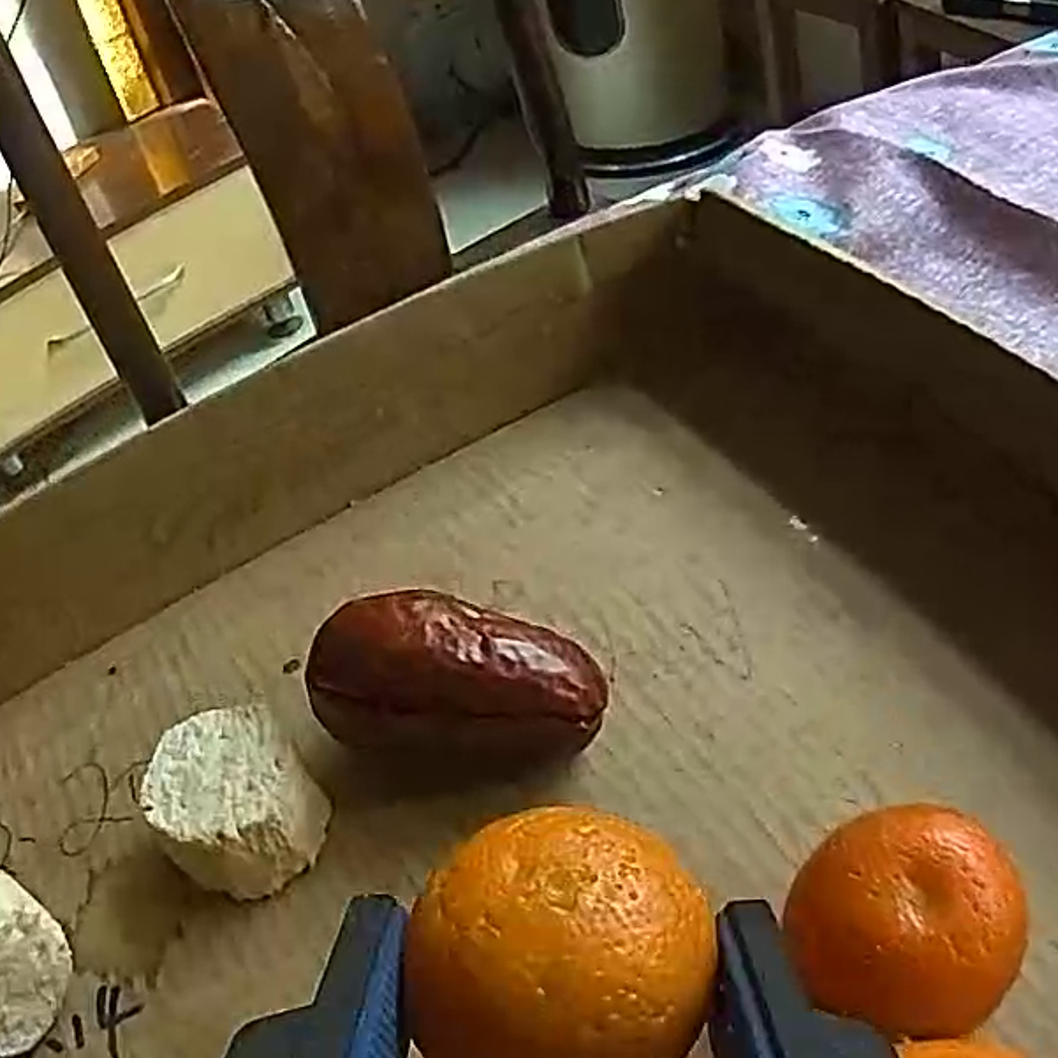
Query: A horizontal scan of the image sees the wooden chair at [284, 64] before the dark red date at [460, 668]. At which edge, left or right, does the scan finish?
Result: right
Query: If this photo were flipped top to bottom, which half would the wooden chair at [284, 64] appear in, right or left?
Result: left
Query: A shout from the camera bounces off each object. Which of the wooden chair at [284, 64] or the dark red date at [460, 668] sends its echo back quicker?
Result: the dark red date
